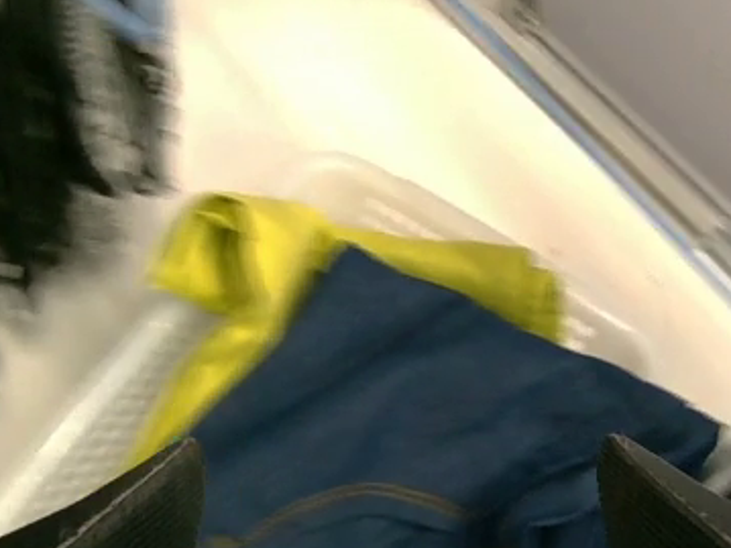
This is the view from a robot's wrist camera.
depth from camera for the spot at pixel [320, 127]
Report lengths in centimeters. That's 67.6 cm.
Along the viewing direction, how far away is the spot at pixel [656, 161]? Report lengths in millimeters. That's 697 mm.
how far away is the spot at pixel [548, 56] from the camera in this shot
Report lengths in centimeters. That's 74.6 cm.
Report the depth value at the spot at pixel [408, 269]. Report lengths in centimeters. Around 48.8 cm.
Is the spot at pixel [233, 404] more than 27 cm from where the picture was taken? Yes
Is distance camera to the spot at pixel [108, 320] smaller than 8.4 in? No
